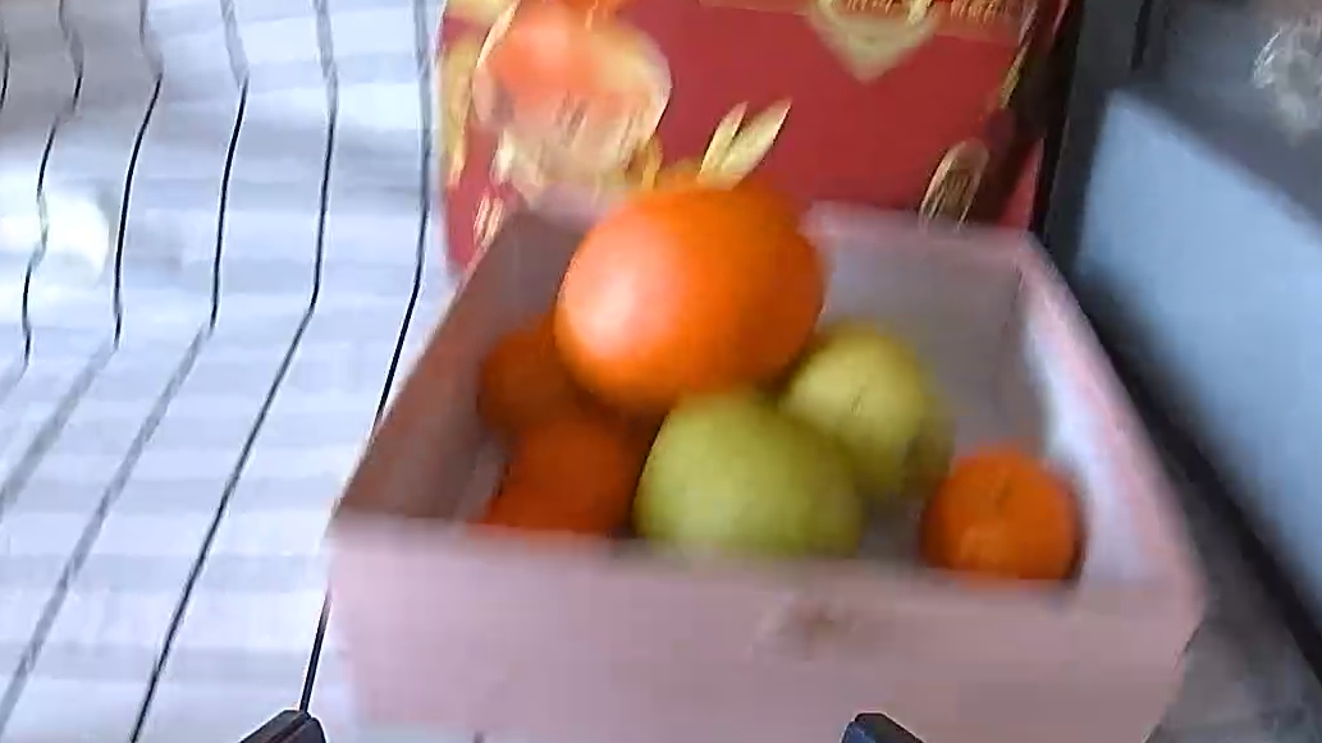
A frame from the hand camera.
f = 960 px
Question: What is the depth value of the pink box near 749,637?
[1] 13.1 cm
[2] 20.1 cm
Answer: [2]

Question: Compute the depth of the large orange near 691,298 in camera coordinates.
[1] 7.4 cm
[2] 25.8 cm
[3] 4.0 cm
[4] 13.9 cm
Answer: [2]

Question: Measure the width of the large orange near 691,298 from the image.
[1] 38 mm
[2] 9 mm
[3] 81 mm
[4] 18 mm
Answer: [3]

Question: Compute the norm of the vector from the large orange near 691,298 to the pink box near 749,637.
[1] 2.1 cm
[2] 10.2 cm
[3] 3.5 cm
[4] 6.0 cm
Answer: [2]

